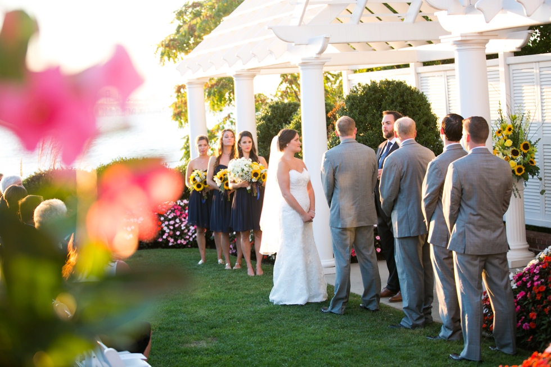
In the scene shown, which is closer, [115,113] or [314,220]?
[115,113]

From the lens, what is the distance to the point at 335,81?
21.8m

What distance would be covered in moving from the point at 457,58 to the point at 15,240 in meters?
6.81

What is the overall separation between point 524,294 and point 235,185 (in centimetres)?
483

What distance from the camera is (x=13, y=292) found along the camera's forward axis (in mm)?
517

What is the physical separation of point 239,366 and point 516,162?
4.81 m

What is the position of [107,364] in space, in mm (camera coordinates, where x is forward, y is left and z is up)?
(2424, 693, -747)

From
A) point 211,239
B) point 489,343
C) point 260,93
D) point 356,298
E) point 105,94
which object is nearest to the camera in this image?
point 105,94

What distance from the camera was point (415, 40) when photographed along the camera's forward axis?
870 centimetres

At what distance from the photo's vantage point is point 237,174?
8836 millimetres

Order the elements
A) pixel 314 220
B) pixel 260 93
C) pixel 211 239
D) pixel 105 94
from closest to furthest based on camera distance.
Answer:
1. pixel 105 94
2. pixel 314 220
3. pixel 211 239
4. pixel 260 93

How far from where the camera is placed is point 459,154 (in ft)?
17.5

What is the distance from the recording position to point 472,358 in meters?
4.89

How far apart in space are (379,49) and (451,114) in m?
6.90

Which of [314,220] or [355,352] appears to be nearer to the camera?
[355,352]

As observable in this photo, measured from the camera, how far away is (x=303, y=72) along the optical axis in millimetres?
8664

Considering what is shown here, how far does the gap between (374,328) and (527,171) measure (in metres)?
3.46

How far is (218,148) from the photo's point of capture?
383 inches

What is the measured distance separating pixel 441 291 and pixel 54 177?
543cm

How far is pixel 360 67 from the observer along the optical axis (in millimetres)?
13336

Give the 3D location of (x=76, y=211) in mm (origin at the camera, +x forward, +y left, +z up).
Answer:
(538, 182, -26)

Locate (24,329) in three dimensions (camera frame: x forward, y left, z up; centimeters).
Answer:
(52, 22, -13)

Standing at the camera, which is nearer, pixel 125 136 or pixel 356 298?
pixel 125 136
